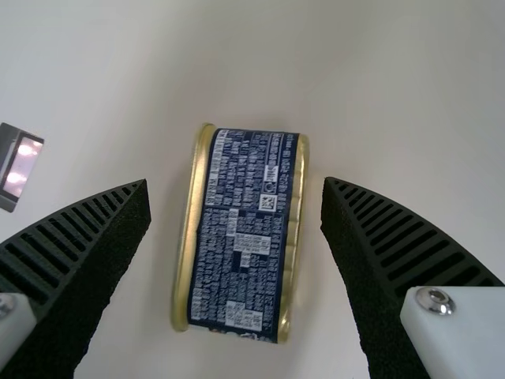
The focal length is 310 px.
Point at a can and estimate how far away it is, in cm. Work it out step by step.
Position in the image: (235, 278)
Edges: (228, 332), (253, 130)
Apparent size = sqrt((253 - 228)^2 + (332 - 130)^2) = 204 px
Actual size ≈ 9.3 cm
Distance = focal length * actual size / apparent size = 310 * 9.3 / 204 = 14.1 cm
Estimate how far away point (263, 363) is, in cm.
18.0
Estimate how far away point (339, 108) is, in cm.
19.7
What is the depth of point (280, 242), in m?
0.136
